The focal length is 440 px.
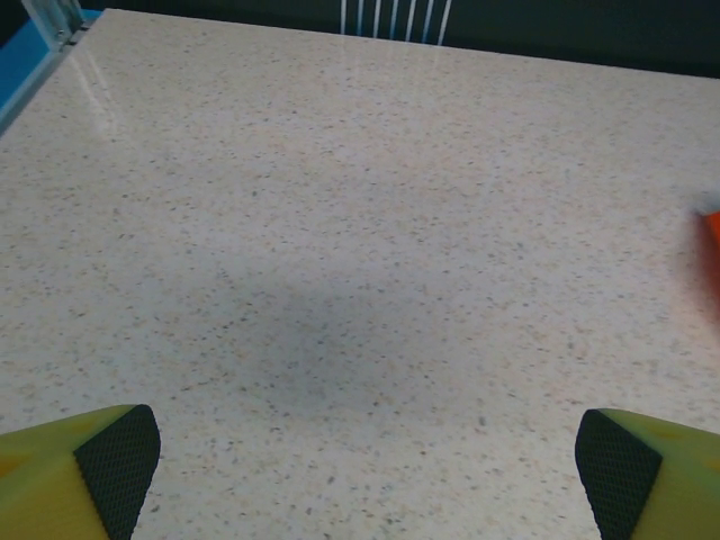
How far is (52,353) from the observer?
268 millimetres

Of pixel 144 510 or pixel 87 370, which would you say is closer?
pixel 144 510

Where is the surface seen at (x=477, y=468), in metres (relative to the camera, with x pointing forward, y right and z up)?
(0.247, 0.067, -0.113)

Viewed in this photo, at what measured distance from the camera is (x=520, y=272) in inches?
12.72

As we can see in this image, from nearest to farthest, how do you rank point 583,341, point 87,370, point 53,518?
point 53,518 → point 87,370 → point 583,341

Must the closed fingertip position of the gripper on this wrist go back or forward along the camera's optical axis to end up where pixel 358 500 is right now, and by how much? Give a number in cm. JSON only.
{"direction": "forward", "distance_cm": 14.1}

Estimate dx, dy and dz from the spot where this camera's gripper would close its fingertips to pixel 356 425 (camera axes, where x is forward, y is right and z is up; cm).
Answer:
(16.3, -0.4, -5.7)

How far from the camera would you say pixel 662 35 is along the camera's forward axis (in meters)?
0.474

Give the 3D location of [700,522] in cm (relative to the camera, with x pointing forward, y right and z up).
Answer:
(6.1, 4.7, -3.5)

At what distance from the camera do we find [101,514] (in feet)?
0.248

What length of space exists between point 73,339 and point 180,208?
118mm

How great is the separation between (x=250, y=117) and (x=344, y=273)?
0.189 metres

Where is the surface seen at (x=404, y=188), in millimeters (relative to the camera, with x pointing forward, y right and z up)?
(362, 37, 67)

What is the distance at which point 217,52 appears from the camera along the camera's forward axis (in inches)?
17.83

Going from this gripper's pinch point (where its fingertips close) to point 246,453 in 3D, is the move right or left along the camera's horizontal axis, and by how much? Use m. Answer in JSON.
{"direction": "left", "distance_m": 0.064}

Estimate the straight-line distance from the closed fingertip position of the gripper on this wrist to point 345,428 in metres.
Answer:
0.172

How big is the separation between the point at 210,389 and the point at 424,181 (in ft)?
0.757

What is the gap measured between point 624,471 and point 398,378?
0.658 feet

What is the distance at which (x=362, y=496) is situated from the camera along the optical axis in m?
0.235

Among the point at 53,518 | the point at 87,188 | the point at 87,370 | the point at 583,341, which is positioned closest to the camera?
the point at 53,518

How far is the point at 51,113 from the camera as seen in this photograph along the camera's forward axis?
38.7 centimetres

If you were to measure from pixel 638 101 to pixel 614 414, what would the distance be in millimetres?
485

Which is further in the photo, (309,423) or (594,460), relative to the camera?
(309,423)

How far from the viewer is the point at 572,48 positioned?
1.613 ft

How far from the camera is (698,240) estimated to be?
0.352m

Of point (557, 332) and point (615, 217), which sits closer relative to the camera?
point (557, 332)

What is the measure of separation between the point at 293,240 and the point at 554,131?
275 millimetres
